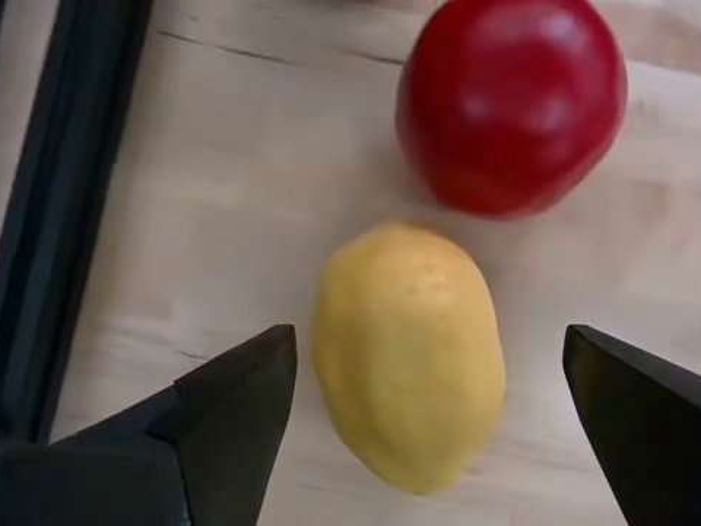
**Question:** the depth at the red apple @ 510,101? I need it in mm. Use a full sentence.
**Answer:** The camera is separated from the red apple @ 510,101 by 121 mm.

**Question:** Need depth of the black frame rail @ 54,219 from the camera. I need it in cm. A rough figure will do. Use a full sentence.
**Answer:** Measured from the camera, the black frame rail @ 54,219 is 18 cm away.

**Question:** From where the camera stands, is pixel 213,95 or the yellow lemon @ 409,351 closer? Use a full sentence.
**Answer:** From the camera's viewpoint, the closer of pixel 213,95 and the yellow lemon @ 409,351 is the yellow lemon @ 409,351.

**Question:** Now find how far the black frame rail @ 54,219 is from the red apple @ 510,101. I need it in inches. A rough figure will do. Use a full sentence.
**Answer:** The distance separating the red apple @ 510,101 and the black frame rail @ 54,219 is roughly 6 in.

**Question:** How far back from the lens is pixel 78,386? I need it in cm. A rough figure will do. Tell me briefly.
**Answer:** The z-distance from the camera to pixel 78,386 is 19 cm.

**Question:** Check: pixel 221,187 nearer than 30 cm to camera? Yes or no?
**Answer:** Yes.

